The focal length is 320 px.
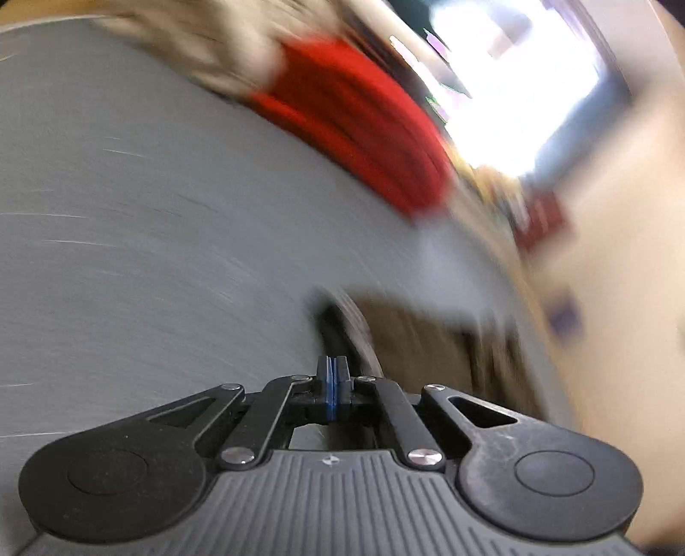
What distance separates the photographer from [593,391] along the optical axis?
1.161 m

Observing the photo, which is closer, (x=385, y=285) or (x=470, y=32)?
(x=385, y=285)

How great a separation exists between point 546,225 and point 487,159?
0.487 m

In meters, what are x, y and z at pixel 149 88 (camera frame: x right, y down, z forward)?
(-0.350, -0.373, 0.447)

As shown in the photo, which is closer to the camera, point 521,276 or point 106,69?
point 106,69

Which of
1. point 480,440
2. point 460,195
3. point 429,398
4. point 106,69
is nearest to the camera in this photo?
point 480,440

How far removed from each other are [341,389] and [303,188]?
0.522 metres

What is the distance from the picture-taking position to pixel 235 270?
32.6 cm

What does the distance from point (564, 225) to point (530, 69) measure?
1.205 meters

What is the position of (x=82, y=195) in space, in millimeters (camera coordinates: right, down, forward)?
(-246, -88, 233)

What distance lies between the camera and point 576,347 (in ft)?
4.446

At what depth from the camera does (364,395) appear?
0.105 meters

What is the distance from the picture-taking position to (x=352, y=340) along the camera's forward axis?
34.0cm

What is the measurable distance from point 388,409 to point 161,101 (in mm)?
613

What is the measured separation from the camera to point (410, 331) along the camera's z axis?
470 millimetres

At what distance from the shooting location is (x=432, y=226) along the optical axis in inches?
41.21

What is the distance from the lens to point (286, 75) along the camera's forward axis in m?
0.623

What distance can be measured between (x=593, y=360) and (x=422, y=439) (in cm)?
179.1

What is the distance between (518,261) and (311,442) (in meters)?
1.718

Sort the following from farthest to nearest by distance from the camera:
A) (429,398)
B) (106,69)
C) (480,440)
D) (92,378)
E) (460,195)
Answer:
1. (460,195)
2. (106,69)
3. (92,378)
4. (429,398)
5. (480,440)

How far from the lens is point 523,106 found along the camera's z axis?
1692 mm

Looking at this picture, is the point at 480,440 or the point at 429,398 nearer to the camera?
the point at 480,440

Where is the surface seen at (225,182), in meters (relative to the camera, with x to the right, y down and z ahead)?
(-0.154, -0.145, 0.419)
